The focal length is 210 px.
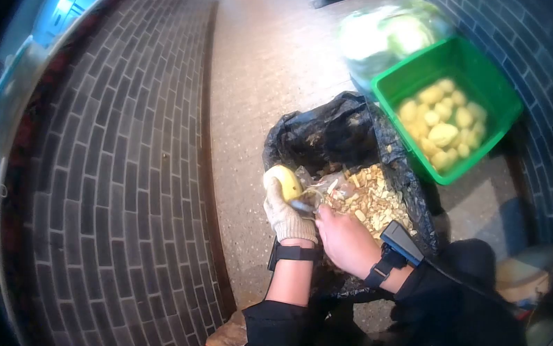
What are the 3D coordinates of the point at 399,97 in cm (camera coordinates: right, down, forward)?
(46.3, -29.4, 68.2)

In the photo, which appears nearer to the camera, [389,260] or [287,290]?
[389,260]

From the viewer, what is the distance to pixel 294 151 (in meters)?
0.69

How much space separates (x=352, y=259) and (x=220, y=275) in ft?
2.70

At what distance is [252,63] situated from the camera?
1241 millimetres

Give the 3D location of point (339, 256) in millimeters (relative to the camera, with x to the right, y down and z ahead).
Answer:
(87, 117, 274)

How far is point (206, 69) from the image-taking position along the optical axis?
1.39 metres

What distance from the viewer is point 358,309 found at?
26.96 inches

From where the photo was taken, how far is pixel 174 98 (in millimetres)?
1005

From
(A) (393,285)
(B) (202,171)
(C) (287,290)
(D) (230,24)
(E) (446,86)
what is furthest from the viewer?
(D) (230,24)

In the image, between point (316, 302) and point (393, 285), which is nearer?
point (393, 285)

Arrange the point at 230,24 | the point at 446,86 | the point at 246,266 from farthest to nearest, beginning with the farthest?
the point at 230,24 → the point at 246,266 → the point at 446,86

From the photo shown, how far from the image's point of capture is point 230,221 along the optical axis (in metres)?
0.99

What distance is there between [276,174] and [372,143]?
1.435 ft

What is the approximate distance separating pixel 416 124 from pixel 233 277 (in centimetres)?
103.2

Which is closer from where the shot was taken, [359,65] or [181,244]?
[359,65]

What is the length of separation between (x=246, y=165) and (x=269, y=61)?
25.69 inches

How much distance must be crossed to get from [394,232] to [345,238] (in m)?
0.07

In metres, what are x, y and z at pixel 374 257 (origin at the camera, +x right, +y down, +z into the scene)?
(0.137, 0.120, 0.261)

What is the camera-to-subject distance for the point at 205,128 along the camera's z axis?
46.38 inches

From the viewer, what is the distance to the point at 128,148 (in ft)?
2.19

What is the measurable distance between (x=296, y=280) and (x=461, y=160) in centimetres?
69.2

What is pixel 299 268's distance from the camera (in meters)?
0.32
